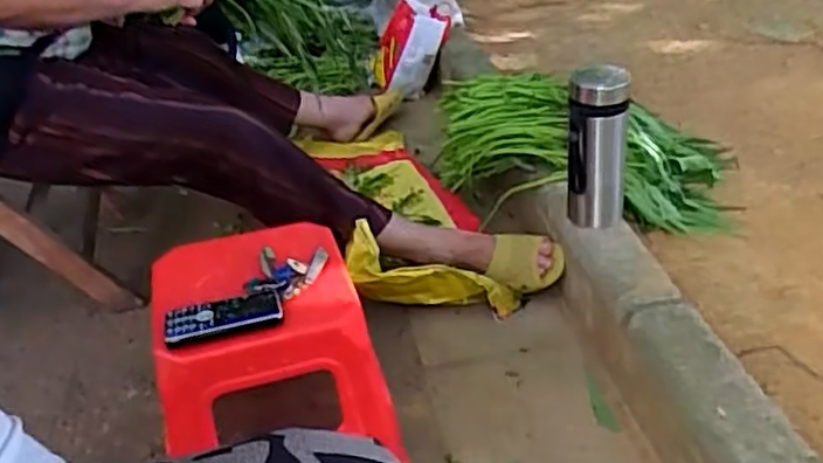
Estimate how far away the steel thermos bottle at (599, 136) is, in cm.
108.5
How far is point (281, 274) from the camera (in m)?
0.860
